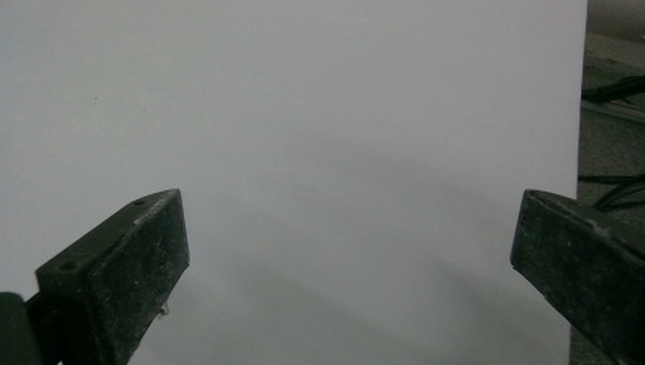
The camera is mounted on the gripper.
**I'm checking: the point at (x=239, y=139) further than 9.3 cm from the camera?**
Yes.

**I'm checking: the point at (x=151, y=46) further than 10 cm from the camera?**
Yes.

**I'm checking: the point at (x=490, y=72) further than 37 cm from the camera?**
No.

**I'm checking: the point at (x=473, y=23) further than 50 cm from the camera?**
No.

**I'm checking: the point at (x=355, y=85) further than 10 cm from the camera?**
Yes.

**I'm checking: the point at (x=454, y=46) further than 10 cm from the camera?**
Yes.

